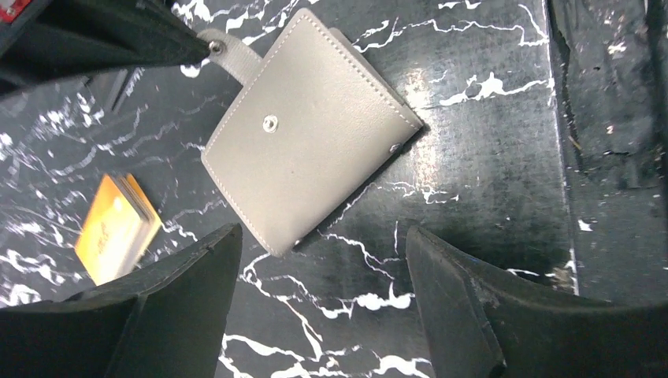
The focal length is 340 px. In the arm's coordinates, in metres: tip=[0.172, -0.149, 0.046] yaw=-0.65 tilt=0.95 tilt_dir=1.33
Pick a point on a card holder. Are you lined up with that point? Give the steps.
Card holder: at (318, 121)
Going straight down, the gripper lands at: (355, 223)
Error right in the image ≈ -0.010 m
Error up in the image ≈ 0.051 m
Image right, in the arm's axes = (cos(yaw), sin(yaw)) = (cos(-0.65), sin(-0.65)) = (0.796, -0.605)
Image up, in the arm's axes = (-sin(yaw), cos(yaw)) = (0.605, 0.796)
Move = error right · image right + error up · image up = -0.010 · (0.796, -0.605) + 0.051 · (0.605, 0.796) = (0.023, 0.047) m
New position = tip + move = (0.172, -0.149) + (0.023, 0.047) = (0.195, -0.102) m
Length of the move = √(0.023² + 0.047²) = 0.052 m
Lined up (within 0.02 m)? 0.052 ≥ 0.02, so no
